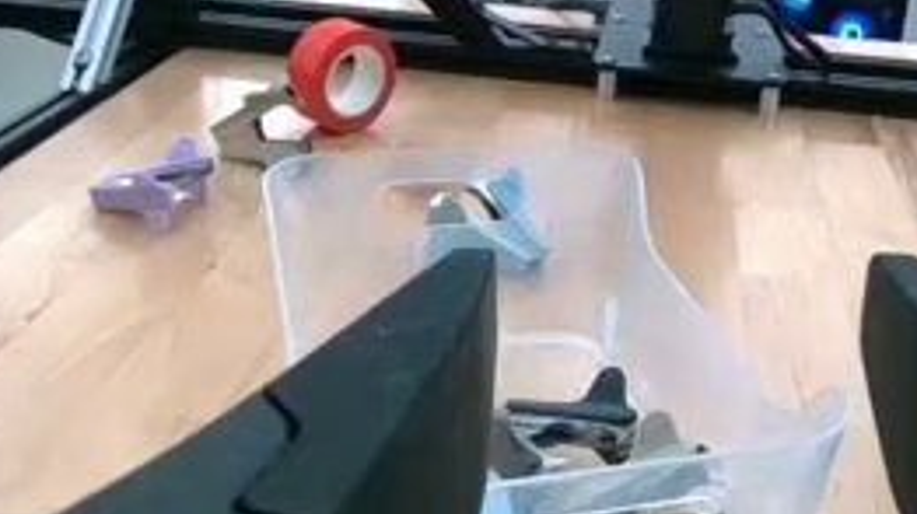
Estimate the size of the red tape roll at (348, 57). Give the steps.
Real span ≈ 6.3 cm
Edges: (341, 19), (341, 131)
Apparent span = 131 - 19 = 112 px
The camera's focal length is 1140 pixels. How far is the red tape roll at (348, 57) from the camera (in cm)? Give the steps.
Depth = focal length · real span / apparent span = 1140 · 6.3 / 112 = 64.1 cm
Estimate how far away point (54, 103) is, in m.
0.658
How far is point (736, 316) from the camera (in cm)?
49.2
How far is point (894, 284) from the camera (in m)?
0.098
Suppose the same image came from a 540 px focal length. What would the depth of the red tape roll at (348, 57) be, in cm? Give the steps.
Depth = focal length · real span / apparent span = 540 · 6.3 / 112 = 30.4 cm
